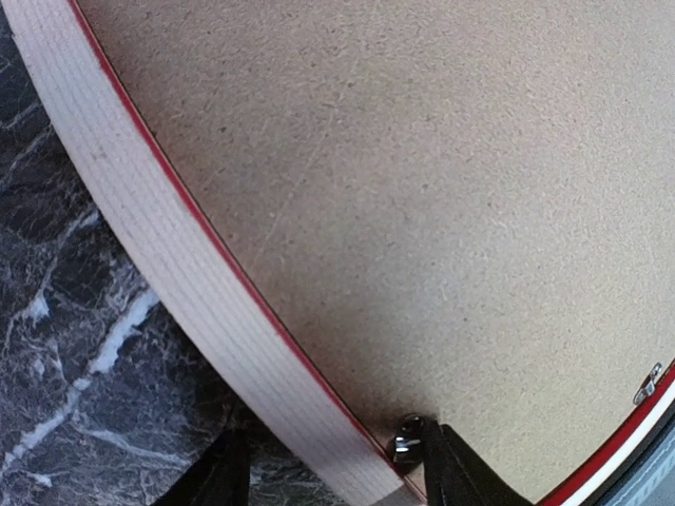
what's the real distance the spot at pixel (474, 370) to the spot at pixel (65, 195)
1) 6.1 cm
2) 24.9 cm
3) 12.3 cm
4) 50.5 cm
3)
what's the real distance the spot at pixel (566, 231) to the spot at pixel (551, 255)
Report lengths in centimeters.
1.0 cm
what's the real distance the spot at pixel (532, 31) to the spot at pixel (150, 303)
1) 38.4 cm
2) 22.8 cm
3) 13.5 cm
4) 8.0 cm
3)
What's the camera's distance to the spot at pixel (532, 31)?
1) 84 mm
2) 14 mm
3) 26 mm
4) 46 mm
1)
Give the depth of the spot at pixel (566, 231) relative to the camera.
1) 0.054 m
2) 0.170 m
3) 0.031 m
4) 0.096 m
4)
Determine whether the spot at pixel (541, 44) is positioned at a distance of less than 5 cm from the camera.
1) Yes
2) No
2)
